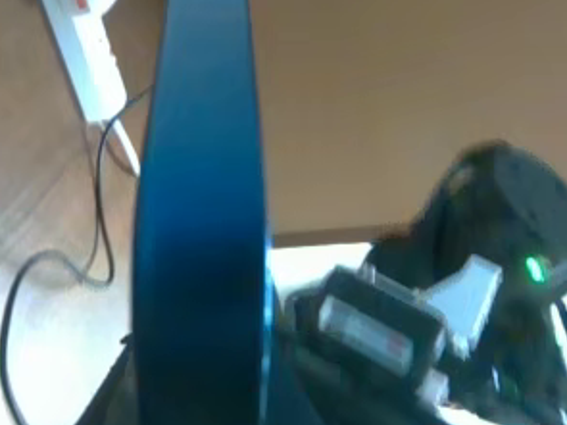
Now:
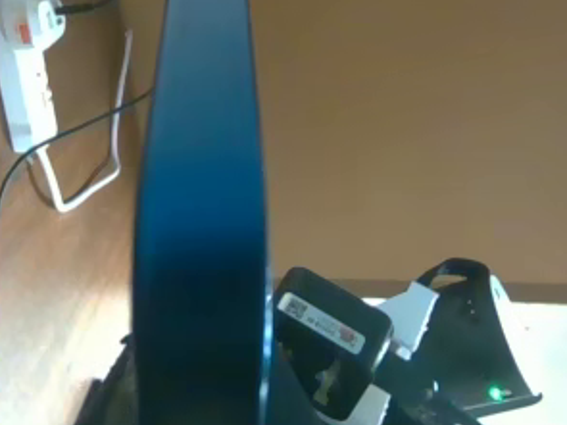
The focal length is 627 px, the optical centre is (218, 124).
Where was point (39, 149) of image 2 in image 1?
[112, 120]
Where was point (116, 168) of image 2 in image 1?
hidden
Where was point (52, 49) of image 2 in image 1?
[110, 12]
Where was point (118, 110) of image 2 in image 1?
hidden
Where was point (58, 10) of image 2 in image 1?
out of view
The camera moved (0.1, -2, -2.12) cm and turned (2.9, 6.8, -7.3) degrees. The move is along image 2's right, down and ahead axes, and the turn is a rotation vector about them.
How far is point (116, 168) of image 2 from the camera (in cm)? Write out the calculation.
Match in image 1: hidden, so can't triangulate
Depth by eye ≈ 90.7 cm
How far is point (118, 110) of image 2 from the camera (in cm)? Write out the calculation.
Match in image 1: hidden, so can't triangulate
Depth by eye ≈ 92.5 cm
